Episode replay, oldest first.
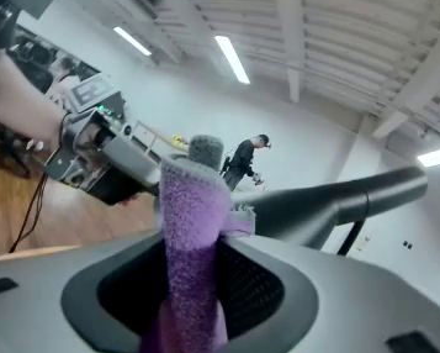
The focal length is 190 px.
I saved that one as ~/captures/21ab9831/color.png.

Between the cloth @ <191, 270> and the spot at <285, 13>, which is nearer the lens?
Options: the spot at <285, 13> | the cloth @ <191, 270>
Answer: the cloth @ <191, 270>
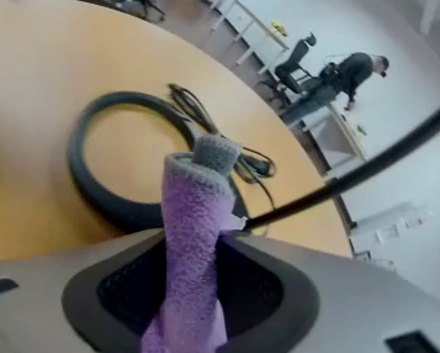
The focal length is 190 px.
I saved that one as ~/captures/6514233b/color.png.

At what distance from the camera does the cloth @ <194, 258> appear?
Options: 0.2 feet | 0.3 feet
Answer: 0.3 feet
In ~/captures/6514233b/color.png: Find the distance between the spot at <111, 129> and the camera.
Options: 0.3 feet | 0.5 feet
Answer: 0.5 feet
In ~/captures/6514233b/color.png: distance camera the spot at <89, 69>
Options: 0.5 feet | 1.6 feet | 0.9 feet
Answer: 0.5 feet
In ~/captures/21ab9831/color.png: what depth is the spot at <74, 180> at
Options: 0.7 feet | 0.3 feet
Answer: 0.7 feet
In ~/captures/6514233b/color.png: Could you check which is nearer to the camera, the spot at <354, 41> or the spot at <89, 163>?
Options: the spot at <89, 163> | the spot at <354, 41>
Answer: the spot at <89, 163>
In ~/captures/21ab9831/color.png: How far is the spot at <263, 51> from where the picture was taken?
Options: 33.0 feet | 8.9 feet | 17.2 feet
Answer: 8.9 feet
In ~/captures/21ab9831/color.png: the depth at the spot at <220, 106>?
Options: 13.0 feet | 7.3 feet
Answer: 13.0 feet
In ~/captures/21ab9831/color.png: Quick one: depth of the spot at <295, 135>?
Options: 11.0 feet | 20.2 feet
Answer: 11.0 feet
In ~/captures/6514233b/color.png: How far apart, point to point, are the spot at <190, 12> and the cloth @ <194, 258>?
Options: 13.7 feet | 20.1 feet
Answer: 13.7 feet
